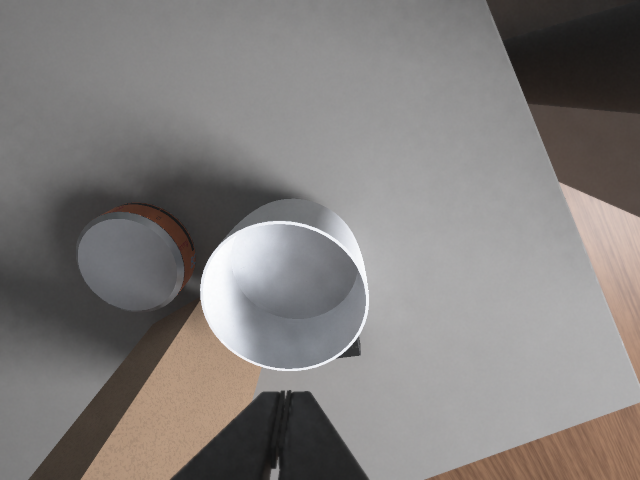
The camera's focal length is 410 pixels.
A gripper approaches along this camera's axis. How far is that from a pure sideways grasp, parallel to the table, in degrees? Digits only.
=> 69
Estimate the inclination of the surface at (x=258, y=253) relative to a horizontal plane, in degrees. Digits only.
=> 0
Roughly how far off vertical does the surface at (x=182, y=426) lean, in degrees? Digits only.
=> 0
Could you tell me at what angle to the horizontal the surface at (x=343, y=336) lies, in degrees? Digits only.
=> 89
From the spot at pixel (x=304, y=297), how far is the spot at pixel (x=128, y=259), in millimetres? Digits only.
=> 142
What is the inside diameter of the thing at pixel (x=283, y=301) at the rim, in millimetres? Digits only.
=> 111
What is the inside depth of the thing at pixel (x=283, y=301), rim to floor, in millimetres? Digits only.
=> 63
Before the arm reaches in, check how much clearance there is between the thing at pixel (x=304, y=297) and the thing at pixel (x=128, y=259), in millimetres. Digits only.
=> 26
